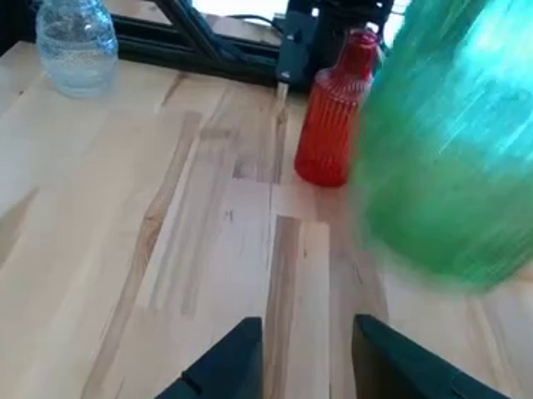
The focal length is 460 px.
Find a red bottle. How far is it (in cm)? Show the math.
Position in the image: (344, 80)
Endpoints: (316, 184), (355, 29)
Span in pixels = sqrt((355 - 316)^2 + (184 - 29)^2) = 160 px
Real span: about 13.0 cm
Distance from the camera = focal length * real span / span in pixels = 460 * 13.0 / 160 = 37.4 cm
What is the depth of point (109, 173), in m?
0.39
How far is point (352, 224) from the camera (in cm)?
39.8
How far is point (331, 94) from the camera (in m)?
0.37
